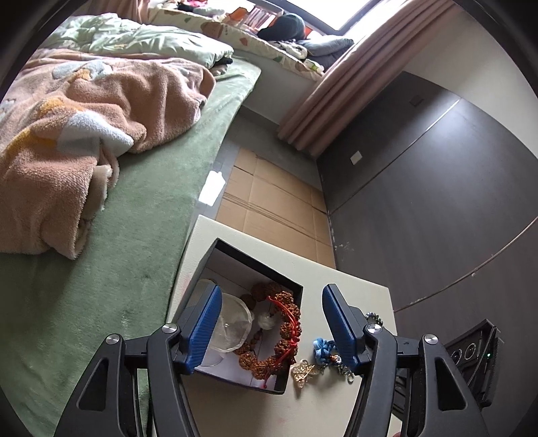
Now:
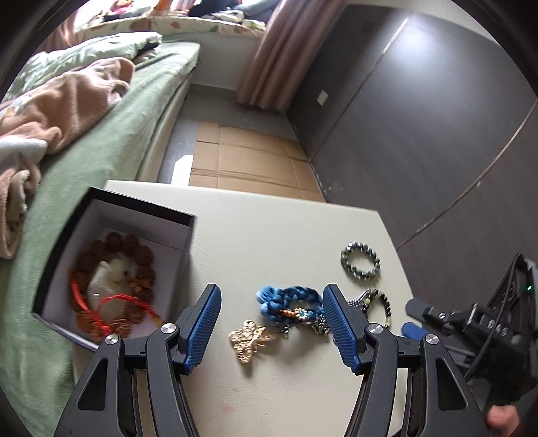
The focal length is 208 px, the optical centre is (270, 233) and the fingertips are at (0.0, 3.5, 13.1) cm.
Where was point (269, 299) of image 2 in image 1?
[322, 347]
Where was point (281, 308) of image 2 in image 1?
[329, 354]
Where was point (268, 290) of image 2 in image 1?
[321, 341]
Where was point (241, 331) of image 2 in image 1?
[299, 367]
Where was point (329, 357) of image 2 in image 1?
[344, 391]
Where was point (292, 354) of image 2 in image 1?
[323, 385]
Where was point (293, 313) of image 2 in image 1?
[335, 358]
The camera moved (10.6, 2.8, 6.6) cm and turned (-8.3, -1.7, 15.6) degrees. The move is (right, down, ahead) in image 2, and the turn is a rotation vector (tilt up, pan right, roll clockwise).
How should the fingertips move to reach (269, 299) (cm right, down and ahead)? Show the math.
Same point in image 1: (322, 347)
Lens distortion: too large to triangulate
Estimated depth ≈ 18.1 cm
Right of the camera ≈ -0.1 cm
Down from the camera ≈ 6.0 cm
From the fingertips = (right, down, depth) - fingertips = (-0.1, 6.0, 18.1) - (0.0, 3.5, 13.1) = (-0.1, 2.5, 5.0) cm
Between the fingers? no
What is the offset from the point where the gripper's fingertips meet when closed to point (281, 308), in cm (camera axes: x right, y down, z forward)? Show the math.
Same point in image 1: (329, 354)
Lens distortion: too large to triangulate
Estimated depth ≈ 17.2 cm
Right of the camera ≈ 0.9 cm
Down from the camera ≈ 6.5 cm
From the fingertips = (right, down, depth) - fingertips = (0.9, 6.5, 17.2) - (0.0, 3.5, 13.1) = (0.9, 3.0, 4.1) cm
Between the fingers? no
